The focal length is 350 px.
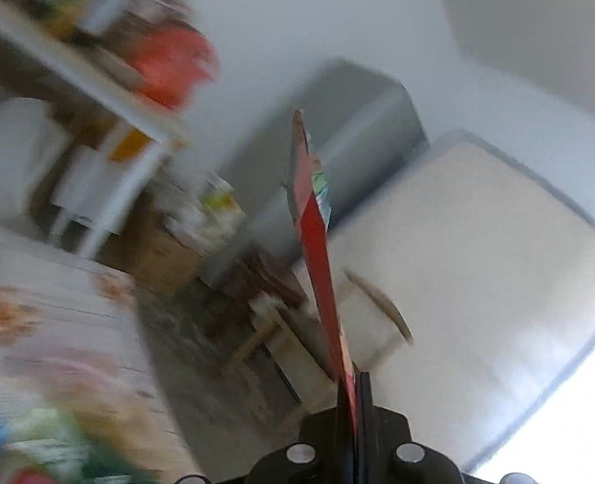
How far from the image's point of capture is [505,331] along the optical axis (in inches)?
52.01

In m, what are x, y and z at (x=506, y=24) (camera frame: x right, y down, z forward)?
(1.419, -1.714, 1.842)

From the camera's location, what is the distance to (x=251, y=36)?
1.789 metres

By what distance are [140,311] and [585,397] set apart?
2272 mm

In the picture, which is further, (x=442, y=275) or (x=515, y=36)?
(x=515, y=36)

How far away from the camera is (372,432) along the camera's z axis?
0.266ft

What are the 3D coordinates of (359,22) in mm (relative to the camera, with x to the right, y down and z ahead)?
(353, -1534, 2008)

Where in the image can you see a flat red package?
(316, 238)

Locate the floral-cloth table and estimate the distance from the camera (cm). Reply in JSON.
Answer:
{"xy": [65, 284], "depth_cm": 44.9}

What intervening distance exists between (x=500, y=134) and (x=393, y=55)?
3.255 feet

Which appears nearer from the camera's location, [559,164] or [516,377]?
[516,377]

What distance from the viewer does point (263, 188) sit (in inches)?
77.02

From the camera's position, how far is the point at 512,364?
1.242 metres

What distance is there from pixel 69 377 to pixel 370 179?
1.955m

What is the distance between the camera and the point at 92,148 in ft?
4.611

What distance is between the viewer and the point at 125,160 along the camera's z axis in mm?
1504

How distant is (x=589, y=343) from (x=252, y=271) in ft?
5.343

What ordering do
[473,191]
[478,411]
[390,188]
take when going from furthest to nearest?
[390,188] > [473,191] > [478,411]

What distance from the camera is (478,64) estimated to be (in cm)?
240.5
